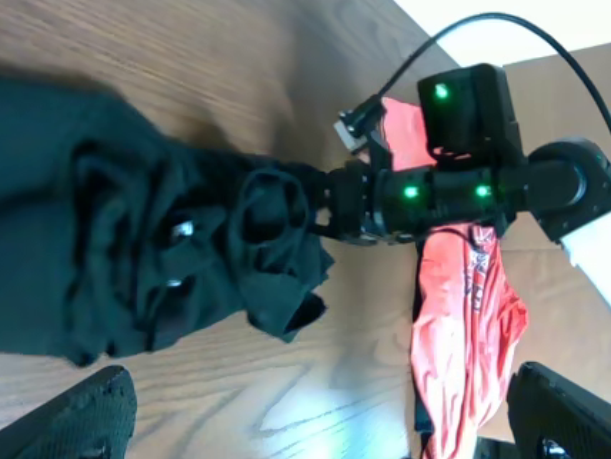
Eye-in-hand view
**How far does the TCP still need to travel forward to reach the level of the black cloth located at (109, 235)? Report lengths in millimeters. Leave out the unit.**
195

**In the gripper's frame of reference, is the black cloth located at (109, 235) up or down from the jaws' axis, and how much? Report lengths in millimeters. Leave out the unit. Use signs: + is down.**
66

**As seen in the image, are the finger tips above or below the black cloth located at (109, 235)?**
below

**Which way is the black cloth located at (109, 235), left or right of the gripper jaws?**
left

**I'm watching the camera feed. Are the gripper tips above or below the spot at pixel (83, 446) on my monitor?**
above

